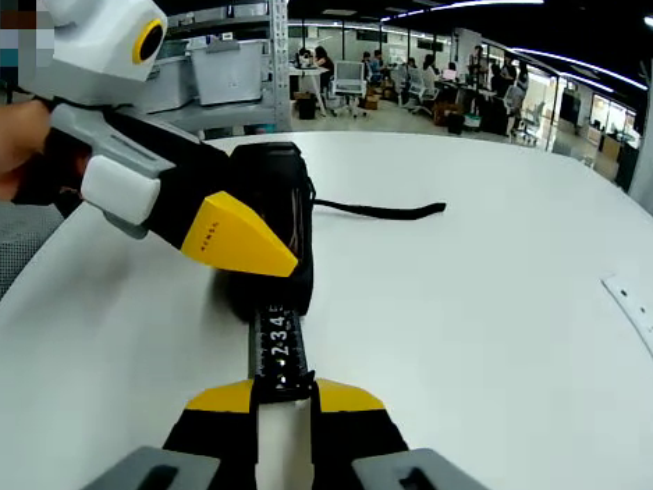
Estimate the camera's range to the short exposed blade at 277,345. (Unit: centimetres) Don't use digits.

thirteen centimetres

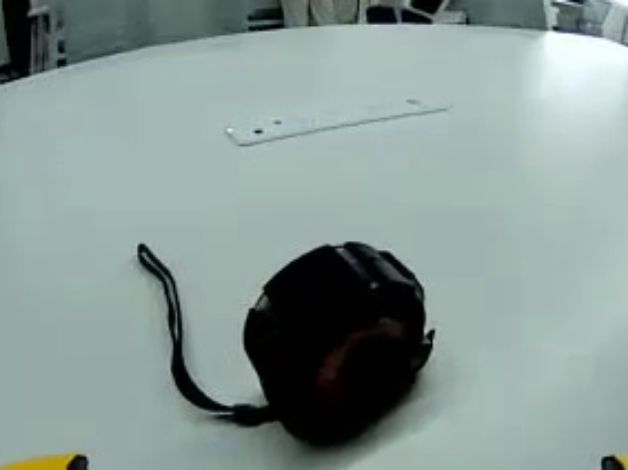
Estimate the camera's range to the tape measure at 338,342. (Unit: centimetres) Don't use digits.

nineteen centimetres

